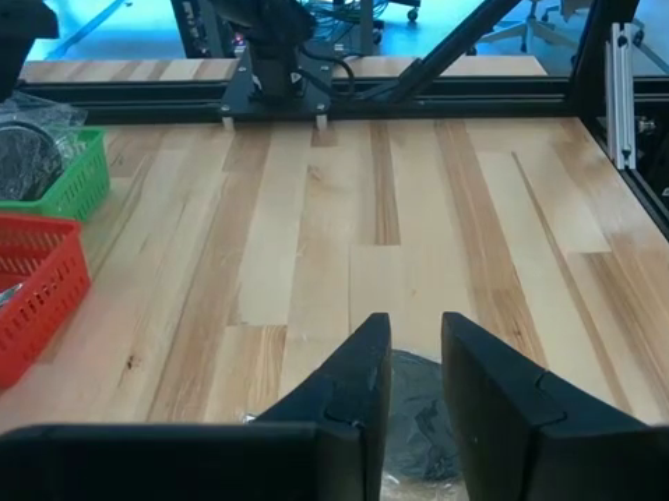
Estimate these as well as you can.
The fingertips would draw level with the green basket at column 74, row 196 after a forward move of 10.7 inches.
Moving straight along its axis, the tool tip reaches the level of the red basket at column 24, row 247 after 8.6 inches.
Measured left/right from the fingertips, the green basket at column 74, row 196 sits 10.5 inches left.
The arm's lateral step to align the jaws with the red basket at column 24, row 247 is 10.9 inches left.
